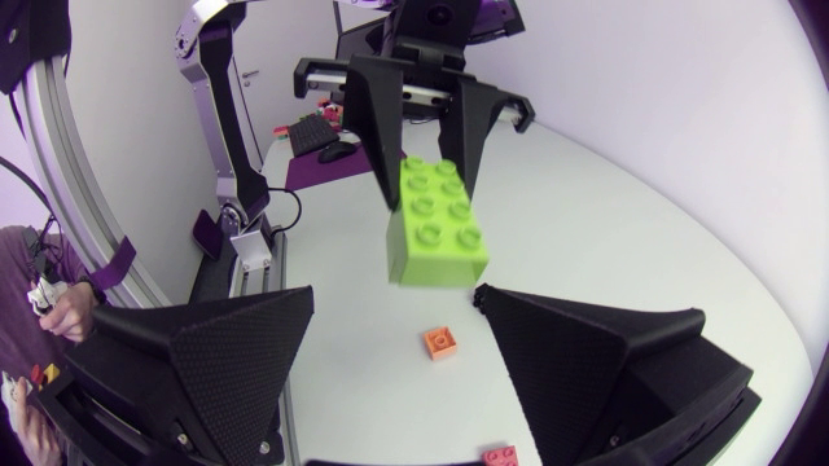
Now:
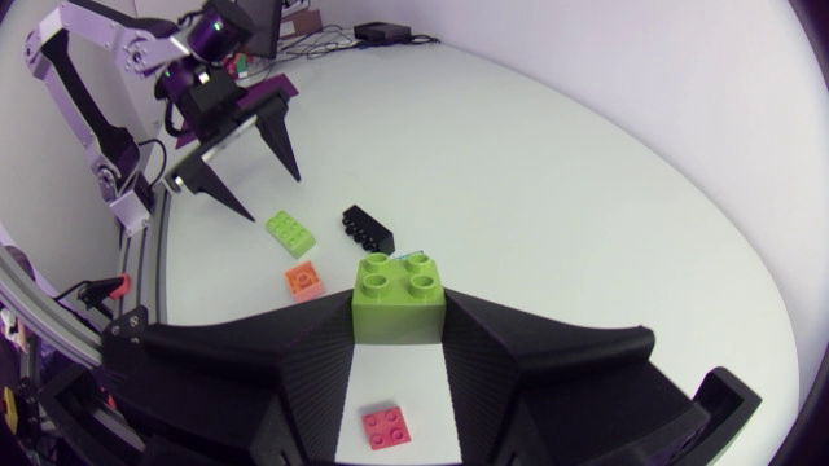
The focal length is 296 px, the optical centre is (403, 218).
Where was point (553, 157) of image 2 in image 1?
[636, 246]
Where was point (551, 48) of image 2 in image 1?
[635, 136]
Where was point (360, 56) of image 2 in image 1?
hidden
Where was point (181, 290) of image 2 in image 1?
[307, 334]
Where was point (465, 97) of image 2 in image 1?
[563, 184]
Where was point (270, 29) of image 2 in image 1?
hidden
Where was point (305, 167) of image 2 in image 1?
hidden
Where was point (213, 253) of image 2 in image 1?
[342, 305]
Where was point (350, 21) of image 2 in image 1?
hidden
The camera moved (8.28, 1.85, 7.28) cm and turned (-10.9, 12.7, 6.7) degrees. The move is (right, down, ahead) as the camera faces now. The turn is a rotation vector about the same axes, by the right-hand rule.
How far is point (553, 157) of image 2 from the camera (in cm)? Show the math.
Match in image 1: (636, 246)
Lens distortion: too large to triangulate
Estimated depth ≈ 42.6 cm
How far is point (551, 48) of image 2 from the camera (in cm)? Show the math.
Match in image 1: (635, 136)
Lens distortion: too large to triangulate
Estimated depth ≈ 57.0 cm
